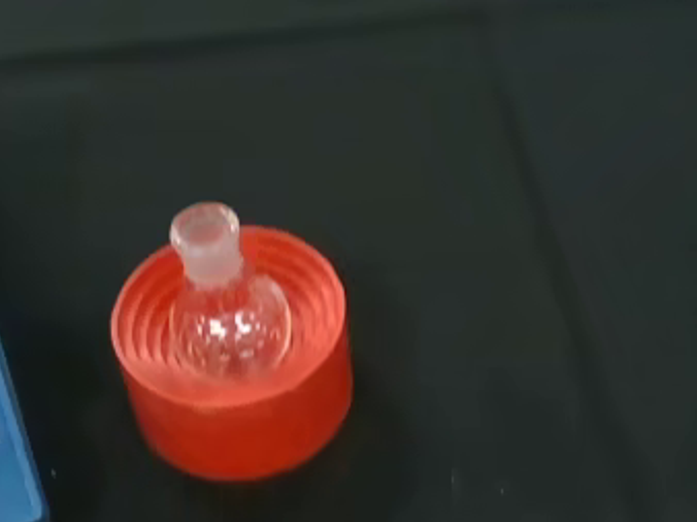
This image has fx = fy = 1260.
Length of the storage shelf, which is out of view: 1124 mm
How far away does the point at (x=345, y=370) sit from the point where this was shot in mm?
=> 513
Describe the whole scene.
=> A small clear round-bottomed glass flask with a frosted neck sits in a round red holder with stepped rings inside. The holder rests on a dark, creased surface. Part of a blue object shows at the lower left edge.
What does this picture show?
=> It shows a small empty-looking glass flask resting in a red ringed holder on a dark surface.
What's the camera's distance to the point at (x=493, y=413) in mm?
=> 523
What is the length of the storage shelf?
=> The storage shelf is 1124 mm long.
